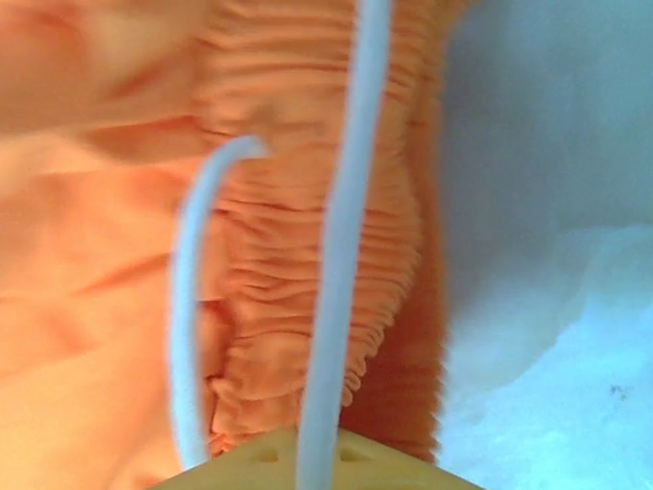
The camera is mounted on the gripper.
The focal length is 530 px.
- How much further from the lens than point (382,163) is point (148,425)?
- My estimate is 4.1 cm.
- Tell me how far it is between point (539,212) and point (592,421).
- They're about 5.1 cm apart.
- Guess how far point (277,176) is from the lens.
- It's 12.0 cm away.
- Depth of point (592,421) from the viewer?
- Roughly 12.4 cm.
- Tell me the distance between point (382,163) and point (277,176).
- They're about 2.4 cm apart.
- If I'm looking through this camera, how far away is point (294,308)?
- About 11.4 cm.
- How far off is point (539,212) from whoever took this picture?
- I'd say 12.6 cm.
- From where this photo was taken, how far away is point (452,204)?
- Maybe 13.4 cm.
